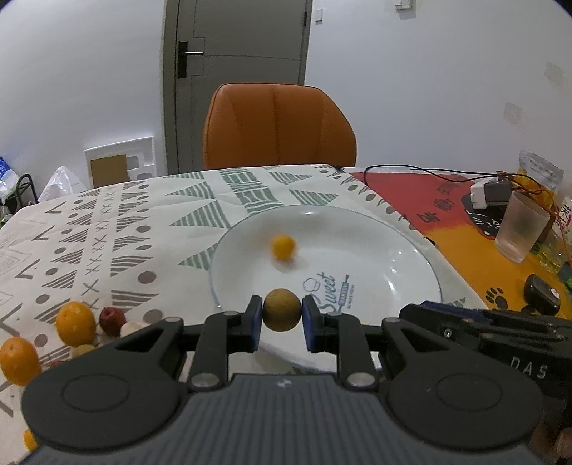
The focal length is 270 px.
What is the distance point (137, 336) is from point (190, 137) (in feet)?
5.320

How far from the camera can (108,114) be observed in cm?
117.8

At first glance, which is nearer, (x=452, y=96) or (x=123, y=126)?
(x=452, y=96)

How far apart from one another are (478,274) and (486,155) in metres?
0.573

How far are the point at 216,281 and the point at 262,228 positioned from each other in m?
0.093

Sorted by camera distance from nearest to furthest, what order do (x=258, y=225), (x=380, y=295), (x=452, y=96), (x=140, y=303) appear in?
1. (x=140, y=303)
2. (x=380, y=295)
3. (x=258, y=225)
4. (x=452, y=96)

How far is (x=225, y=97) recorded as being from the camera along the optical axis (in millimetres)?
616

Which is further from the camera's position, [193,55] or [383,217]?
[193,55]

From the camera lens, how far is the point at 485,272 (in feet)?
0.975

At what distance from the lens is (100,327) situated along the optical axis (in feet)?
0.576

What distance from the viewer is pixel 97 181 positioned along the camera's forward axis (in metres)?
1.303

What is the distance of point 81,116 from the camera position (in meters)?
1.099

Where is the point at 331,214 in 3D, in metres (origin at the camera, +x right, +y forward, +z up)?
(0.054, 0.301, 0.028)

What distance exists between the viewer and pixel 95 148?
1.224m

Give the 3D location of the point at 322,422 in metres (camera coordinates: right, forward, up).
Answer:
(0.008, 0.043, -0.036)

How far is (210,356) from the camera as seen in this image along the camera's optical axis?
0.070m

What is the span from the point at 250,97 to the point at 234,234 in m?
0.565

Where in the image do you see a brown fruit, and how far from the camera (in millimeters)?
(282, 309), 130 millimeters
